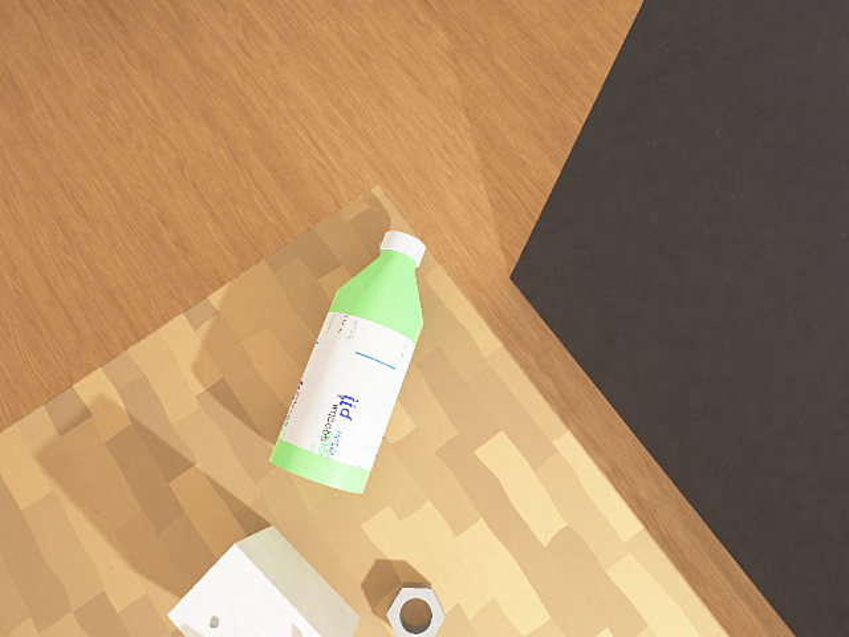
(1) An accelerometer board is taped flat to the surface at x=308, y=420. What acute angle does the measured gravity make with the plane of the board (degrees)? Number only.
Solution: 67
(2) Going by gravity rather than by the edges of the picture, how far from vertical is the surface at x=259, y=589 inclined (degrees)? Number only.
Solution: 90
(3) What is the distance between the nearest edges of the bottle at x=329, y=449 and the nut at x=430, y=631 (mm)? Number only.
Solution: 65
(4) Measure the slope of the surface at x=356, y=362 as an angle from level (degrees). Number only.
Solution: 6
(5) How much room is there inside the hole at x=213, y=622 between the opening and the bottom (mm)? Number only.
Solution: 4
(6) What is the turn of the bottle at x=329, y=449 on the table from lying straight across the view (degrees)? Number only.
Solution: 71
